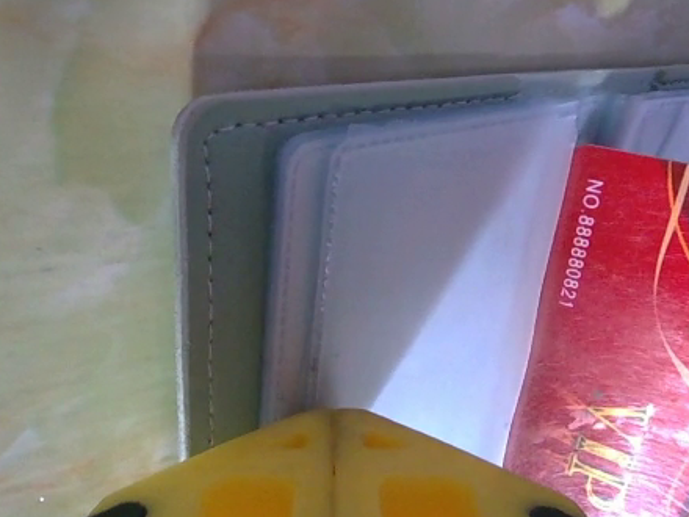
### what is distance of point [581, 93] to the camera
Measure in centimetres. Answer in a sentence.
Seen from the camera, point [581, 93] lies at a depth of 10.9 cm.

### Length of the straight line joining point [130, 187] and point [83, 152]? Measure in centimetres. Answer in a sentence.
Measured point to point, point [130, 187] and point [83, 152] are 0.7 cm apart.

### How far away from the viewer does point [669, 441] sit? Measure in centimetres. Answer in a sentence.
The distance between the lens and point [669, 441] is 11.6 cm.

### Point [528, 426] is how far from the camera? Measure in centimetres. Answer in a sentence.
Measured from the camera, point [528, 426] is 13.0 cm away.

